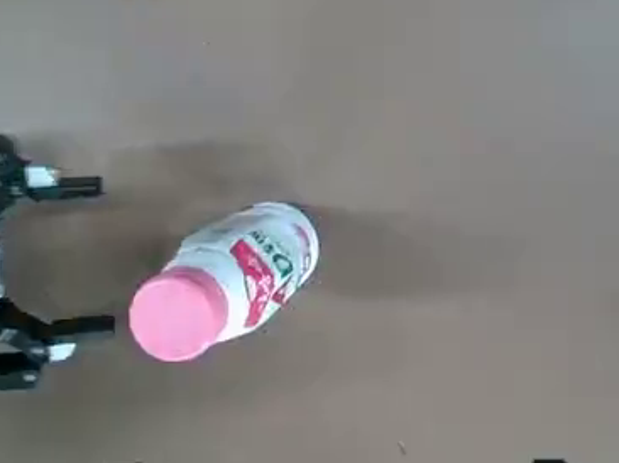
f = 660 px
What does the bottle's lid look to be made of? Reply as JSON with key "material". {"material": "plastic"}
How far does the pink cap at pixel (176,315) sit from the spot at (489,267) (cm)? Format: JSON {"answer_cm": 25.2}
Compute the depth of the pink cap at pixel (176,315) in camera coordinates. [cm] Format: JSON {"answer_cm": 29.3}
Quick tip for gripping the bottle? Grip around the body, gently.
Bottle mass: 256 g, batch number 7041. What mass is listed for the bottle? 256 g
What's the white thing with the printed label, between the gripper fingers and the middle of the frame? It's a white bottle with a pink lid.
